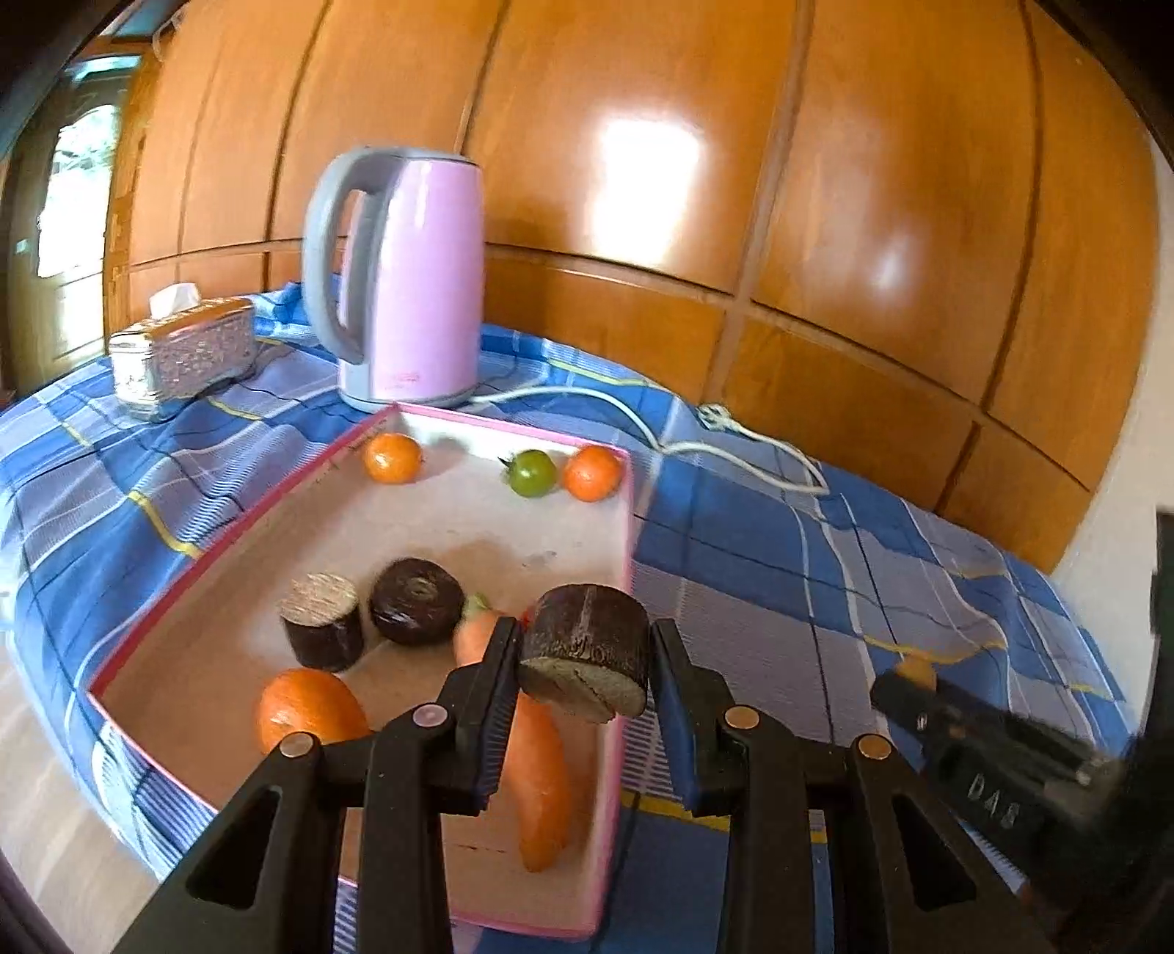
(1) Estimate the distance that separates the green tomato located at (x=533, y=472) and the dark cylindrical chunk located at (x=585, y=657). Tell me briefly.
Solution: Best guess: 20.0 cm.
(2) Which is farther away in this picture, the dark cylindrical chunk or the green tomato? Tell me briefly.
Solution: Farther: the green tomato
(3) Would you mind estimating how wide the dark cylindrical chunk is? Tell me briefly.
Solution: 3.0 cm, roughly.
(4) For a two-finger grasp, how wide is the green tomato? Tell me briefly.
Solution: Close to 3.5 cm.
